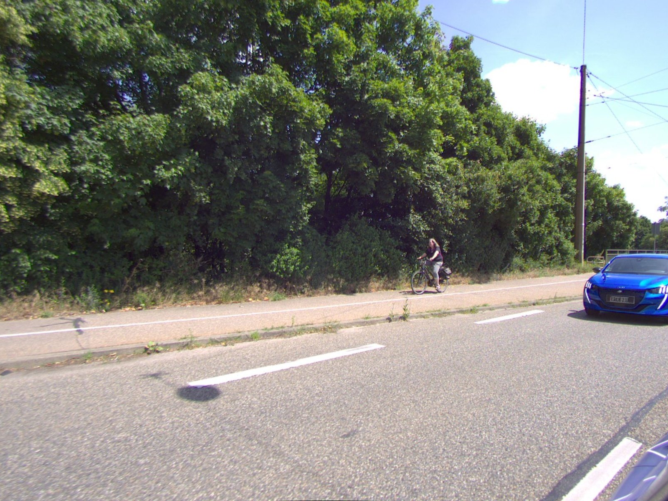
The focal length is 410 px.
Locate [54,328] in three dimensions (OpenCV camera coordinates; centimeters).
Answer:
(-470, 126, 690)

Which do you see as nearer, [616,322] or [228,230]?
[616,322]

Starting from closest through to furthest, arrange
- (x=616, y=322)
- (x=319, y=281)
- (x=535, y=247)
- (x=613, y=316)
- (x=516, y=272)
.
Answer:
(x=616, y=322) → (x=613, y=316) → (x=319, y=281) → (x=516, y=272) → (x=535, y=247)

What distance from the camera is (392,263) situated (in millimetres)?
13926

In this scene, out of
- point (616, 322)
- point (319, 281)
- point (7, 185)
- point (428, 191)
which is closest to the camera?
point (7, 185)

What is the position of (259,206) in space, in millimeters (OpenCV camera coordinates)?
(-1865, -1070, 10401)

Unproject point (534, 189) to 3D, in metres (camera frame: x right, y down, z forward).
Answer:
(8.19, -2.41, 17.03)

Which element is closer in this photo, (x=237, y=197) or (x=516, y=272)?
(x=237, y=197)

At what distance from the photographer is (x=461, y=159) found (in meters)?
17.6

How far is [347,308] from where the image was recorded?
955 centimetres

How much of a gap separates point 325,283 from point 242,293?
2699 mm

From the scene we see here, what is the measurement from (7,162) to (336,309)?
23.4ft

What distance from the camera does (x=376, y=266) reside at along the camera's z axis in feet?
43.7

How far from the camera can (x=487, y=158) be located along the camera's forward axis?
18.8 metres

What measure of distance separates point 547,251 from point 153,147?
80.2ft

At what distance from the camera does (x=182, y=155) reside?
29.8 feet

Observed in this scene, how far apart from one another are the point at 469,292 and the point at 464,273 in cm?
373

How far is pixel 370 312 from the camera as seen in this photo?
9.03 meters

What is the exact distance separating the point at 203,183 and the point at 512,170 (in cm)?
1258

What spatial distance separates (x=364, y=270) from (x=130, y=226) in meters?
6.91

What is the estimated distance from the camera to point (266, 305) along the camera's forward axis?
9.81 meters

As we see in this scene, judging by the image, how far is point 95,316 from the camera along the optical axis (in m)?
8.11

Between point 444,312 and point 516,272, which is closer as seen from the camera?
point 444,312
